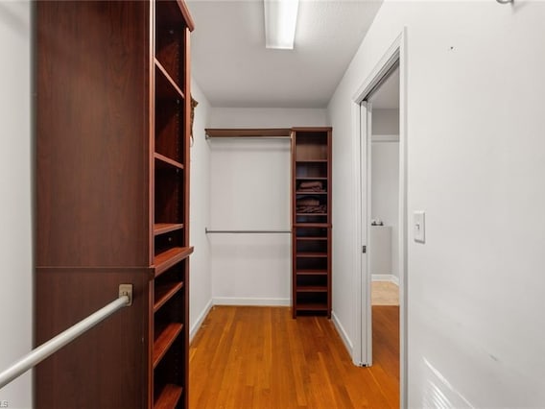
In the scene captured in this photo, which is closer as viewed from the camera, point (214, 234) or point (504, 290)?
point (504, 290)

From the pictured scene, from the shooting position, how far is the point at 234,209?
3.84 m

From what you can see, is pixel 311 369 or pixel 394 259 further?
pixel 394 259

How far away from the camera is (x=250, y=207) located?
385 cm

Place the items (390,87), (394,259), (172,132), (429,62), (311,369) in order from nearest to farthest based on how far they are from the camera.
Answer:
(429,62)
(172,132)
(311,369)
(390,87)
(394,259)

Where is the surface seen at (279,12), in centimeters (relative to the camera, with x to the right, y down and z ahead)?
(5, -118, 182)

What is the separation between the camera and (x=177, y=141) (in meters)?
1.50

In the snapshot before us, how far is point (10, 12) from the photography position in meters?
0.90

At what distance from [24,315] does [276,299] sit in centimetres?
312

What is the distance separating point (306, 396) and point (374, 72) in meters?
2.20

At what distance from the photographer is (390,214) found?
4930 millimetres

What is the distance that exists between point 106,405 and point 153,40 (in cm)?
128

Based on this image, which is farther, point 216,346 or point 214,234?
point 214,234

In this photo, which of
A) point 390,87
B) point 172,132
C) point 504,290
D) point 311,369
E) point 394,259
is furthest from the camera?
point 394,259

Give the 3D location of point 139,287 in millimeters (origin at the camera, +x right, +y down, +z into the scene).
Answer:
(-456, 285, 1014)

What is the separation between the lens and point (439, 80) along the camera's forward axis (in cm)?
117

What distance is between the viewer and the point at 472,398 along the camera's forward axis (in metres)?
0.98

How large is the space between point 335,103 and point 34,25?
2.75 m

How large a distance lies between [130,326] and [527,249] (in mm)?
1220

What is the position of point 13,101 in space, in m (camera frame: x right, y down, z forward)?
(-0.80, -0.32, 0.91)

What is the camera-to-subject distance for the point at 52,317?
992mm

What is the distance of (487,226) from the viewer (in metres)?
0.91

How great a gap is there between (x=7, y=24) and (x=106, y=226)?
0.66 m
